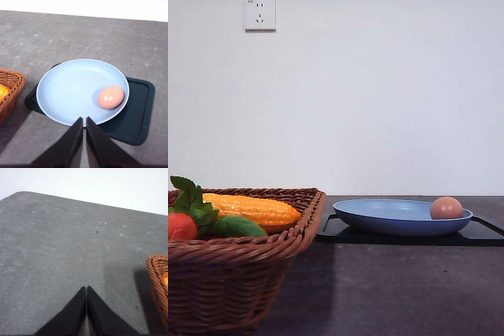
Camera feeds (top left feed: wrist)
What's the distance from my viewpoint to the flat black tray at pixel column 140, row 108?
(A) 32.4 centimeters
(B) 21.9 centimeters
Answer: (A)
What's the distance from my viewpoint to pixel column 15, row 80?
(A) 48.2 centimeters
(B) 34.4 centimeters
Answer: (B)
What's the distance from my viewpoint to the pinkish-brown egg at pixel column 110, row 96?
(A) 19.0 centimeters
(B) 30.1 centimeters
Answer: (B)
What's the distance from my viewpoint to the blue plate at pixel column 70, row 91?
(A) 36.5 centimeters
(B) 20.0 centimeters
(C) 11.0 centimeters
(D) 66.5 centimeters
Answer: (A)
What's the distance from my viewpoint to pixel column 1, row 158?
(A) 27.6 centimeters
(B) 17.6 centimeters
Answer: (A)
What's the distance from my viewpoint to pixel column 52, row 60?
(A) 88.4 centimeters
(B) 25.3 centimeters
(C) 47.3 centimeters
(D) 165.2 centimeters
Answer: (C)
